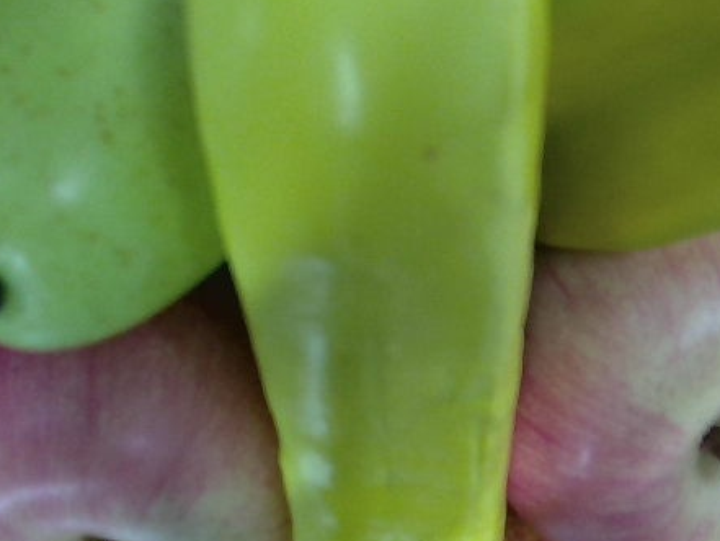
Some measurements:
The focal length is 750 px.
real distance the spot at column 288, row 460 to the spot at column 438, row 160: 54 millimeters
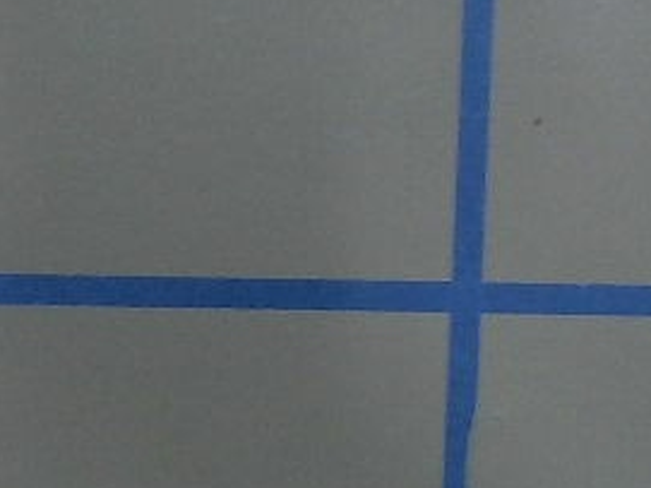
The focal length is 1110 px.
real distance the spot at column 234, row 219 to the spot at column 154, row 241: 27 millimeters
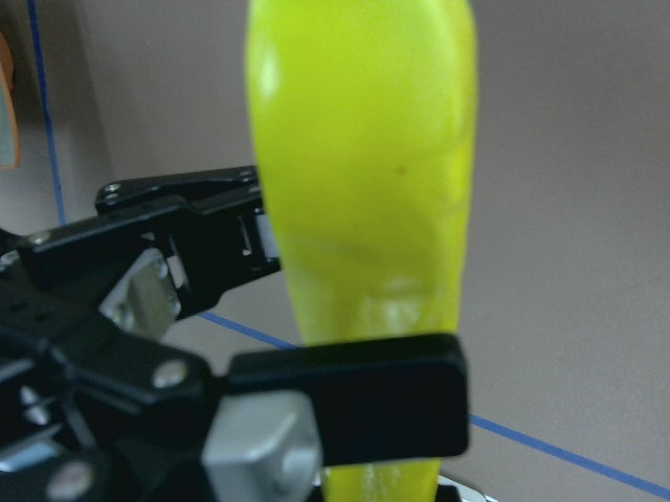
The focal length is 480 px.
real distance the spot at column 615, row 89 to the spot at column 380, row 41: 243 millimeters
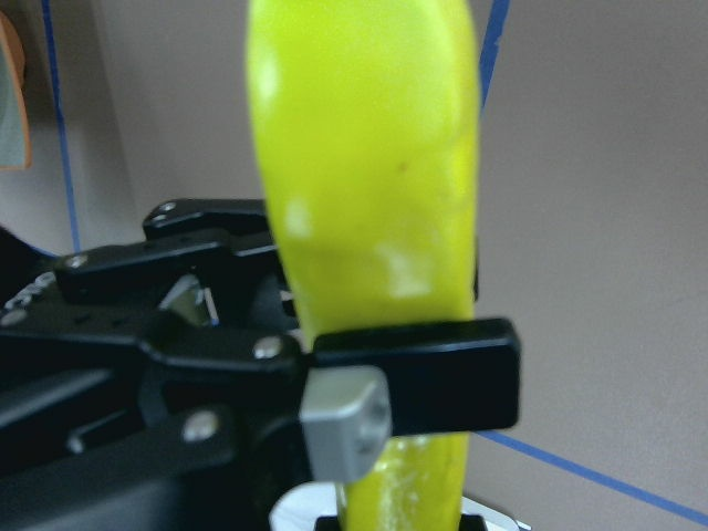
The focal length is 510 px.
real distance the spot at column 673, row 496 to the spot at column 403, row 41: 430 millimeters
